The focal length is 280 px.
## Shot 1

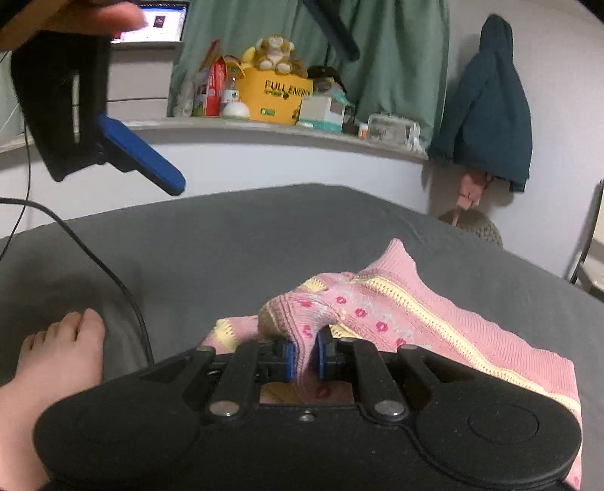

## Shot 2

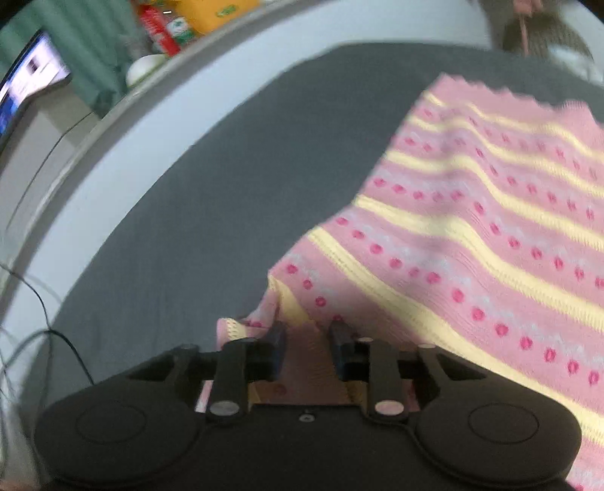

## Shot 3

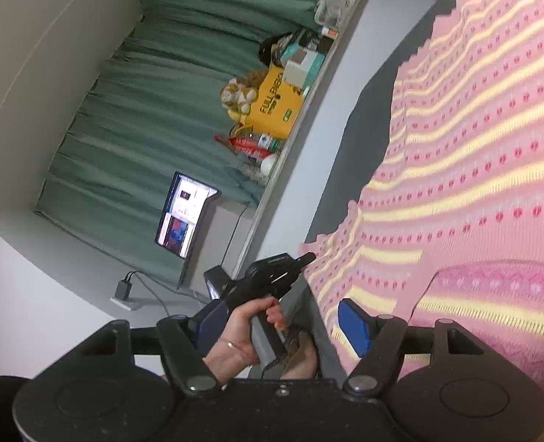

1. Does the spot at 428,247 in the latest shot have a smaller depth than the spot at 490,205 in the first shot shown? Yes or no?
yes
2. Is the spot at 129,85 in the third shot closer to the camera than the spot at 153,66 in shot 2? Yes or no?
no
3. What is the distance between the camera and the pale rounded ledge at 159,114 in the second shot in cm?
37.7
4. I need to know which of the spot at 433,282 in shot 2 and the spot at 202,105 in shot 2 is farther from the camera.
spot at 202,105 in shot 2
